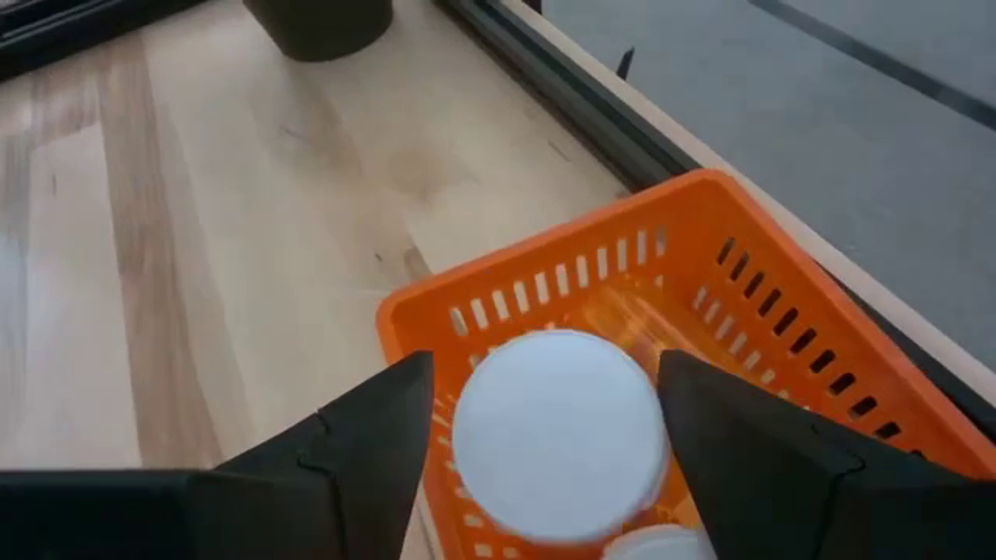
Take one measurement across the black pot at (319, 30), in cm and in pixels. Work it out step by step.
True span ≈ 7.0 cm
Edges: (266, 31), (383, 31)
Span in pixels = 383 − 266 = 117 px
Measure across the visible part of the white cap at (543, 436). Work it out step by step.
True span ≈ 4.3 cm
Edges: (453, 436), (665, 436)
Span in pixels = 665 − 453 = 212 px
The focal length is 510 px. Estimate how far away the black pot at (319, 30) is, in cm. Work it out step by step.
Distance from the camera = focal length × true span ÷ span in pixels = 510 × 7.0 ÷ 117 = 30.5 cm
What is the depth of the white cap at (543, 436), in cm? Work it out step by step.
Distance from the camera = focal length × true span ÷ span in pixels = 510 × 4.3 ÷ 212 = 10.3 cm
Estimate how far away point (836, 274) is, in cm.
18.6
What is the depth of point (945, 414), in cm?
11.3
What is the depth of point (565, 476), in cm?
9.9
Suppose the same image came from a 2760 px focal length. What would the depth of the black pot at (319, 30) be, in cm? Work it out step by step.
Distance from the camera = focal length × true span ÷ span in pixels = 2760 × 7.0 ÷ 117 = 165.1 cm
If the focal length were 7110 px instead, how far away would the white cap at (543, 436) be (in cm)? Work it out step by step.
Distance from the camera = focal length × true span ÷ span in pixels = 7110 × 4.3 ÷ 212 = 144.2 cm
